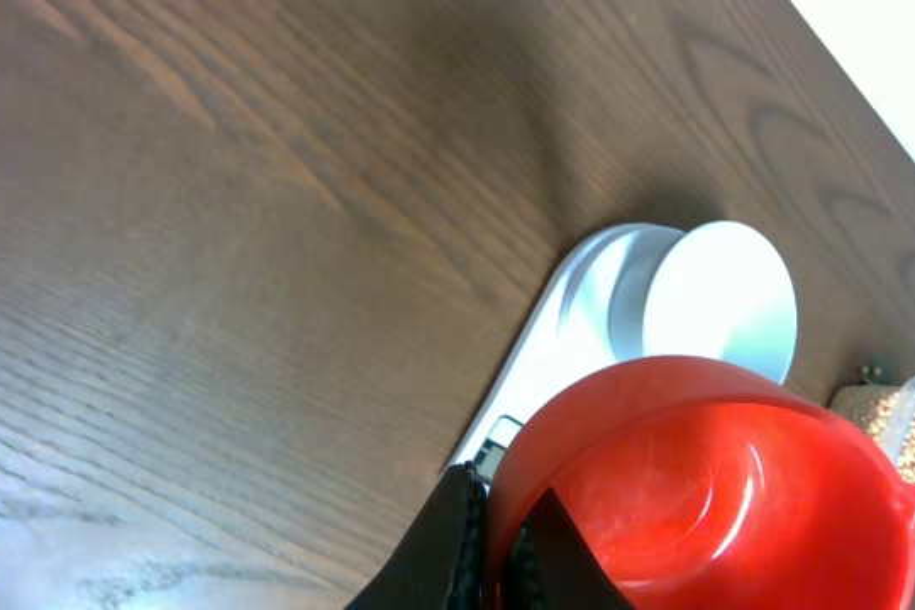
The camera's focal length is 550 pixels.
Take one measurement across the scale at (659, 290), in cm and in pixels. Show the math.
True size ≈ 18.1 cm
Edges: (500, 372), (787, 273)
Size in the image = √((787 − 500)² + (372 − 273)²) = 304 px
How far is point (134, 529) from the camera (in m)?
0.261
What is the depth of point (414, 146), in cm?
31.3
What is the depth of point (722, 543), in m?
0.111
